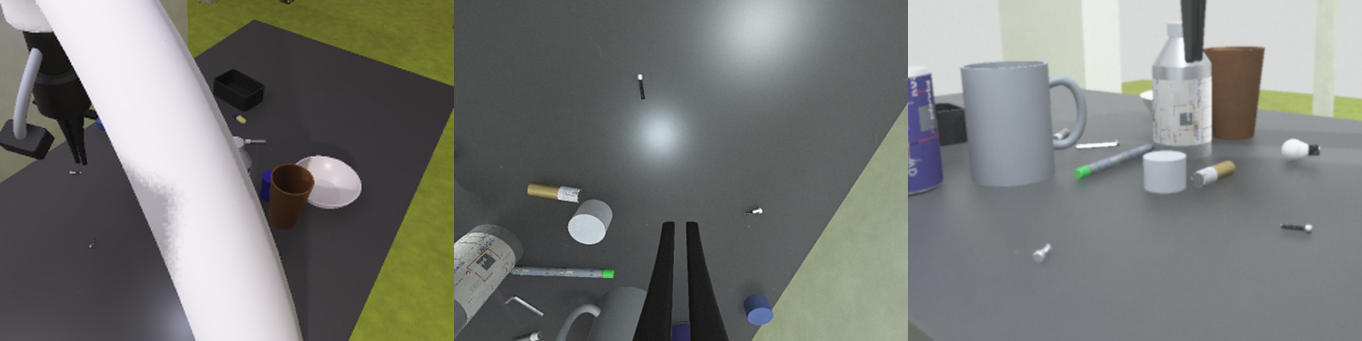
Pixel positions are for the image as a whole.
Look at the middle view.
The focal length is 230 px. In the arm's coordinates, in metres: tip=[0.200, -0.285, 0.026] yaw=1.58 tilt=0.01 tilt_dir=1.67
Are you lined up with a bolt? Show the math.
Bolt: pixel (641, 87)
Going straight down, the gripper lands at: (678, 152)
Offset right in the image ≈ -0.033 m
Offset up in the image ≈ 0.063 m
Image right, in the arm's axes = (cos(yaw), sin(yaw)) = (cos(1.58), sin(1.58)) = (-0.009, 1.000)
Image up, in the arm's axes = (-sin(yaw), cos(yaw)) = (-1.000, -0.009)
Move = offset right * image right + offset up * image up = -0.033 * (-0.009, 1.000) + 0.063 * (-1.000, -0.009) = (-0.063, -0.034) m
Target = tip + move = (0.200, -0.285) + (-0.063, -0.034) = (0.137, -0.319) m
Distance to move = sqrt((-0.063)^2 + (-0.034)^2) = 0.072 m
Lined up (within 0.02 m)? 0.072 >= 0.02, so no
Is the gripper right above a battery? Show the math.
Battery: pixel (554, 192)
Going straight down, the gripper lands at: (678, 152)
Offset right in the image ≈ -0.127 m
Offset up in the image ≈ -0.038 m
Image right, in the arm's axes = (cos(yaw), sin(yaw)) = (cos(1.58), sin(1.58)) = (-0.009, 1.000)
Image up, in the arm's axes = (-sin(yaw), cos(yaw)) = (-1.000, -0.009)
Move = offset right * image right + offset up * image up = -0.127 * (-0.009, 1.000) + (-0.038) * (-1.000, -0.009) = (0.039, -0.127) m
Target = tip + move = (0.200, -0.285) + (0.039, -0.127) = (0.239, -0.412) m
Distance to move = sqrt(0.039^2 + (-0.127)^2) = 0.133 m
Lined up (within 0.02 m)? 0.133 >= 0.02, so no
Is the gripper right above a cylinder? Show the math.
Cylinder: pixel (591, 222)
Going straight down, the gripper lands at: (678, 152)
Offset right in the image ≈ -0.090 m
Offset up in the image ≈ -0.064 m
Image right, in the arm's axes = (cos(yaw), sin(yaw)) = (cos(1.58), sin(1.58)) = (-0.009, 1.000)
Image up, in the arm's axes = (-sin(yaw), cos(yaw)) = (-1.000, -0.009)
Move = offset right * image right + offset up * image up = -0.090 * (-0.009, 1.000) + (-0.064) * (-1.000, -0.009) = (0.065, -0.089) m
Target = tip + move = (0.200, -0.285) + (0.065, -0.089) = (0.265, -0.374) m
Distance to move = sqrt(0.065^2 + (-0.089)^2) = 0.110 m
Lined up (within 0.02 m)? 0.110 >= 0.02, so no
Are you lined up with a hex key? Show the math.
Hex key: pixel (524, 304)
Going straight down, the gripper lands at: (678, 152)
Offset right in the image ≈ -0.211 m
Offset up in the image ≈ -0.216 m
Image right, in the arm's axes = (cos(yaw), sin(yaw)) = (cos(1.58), sin(1.58)) = (-0.009, 1.000)
Image up, in the arm's axes = (-sin(yaw), cos(yaw)) = (-1.000, -0.009)
Move = offset right * image right + offset up * image up = -0.211 * (-0.009, 1.000) + (-0.216) * (-1.000, -0.009) = (0.218, -0.209) m
Target = tip + move = (0.200, -0.285) + (0.218, -0.209) = (0.418, -0.494) m
Distance to move = sqrt(0.218^2 + (-0.209)^2) = 0.302 m
Lined up (within 0.02 m)? 0.302 >= 0.02, so no
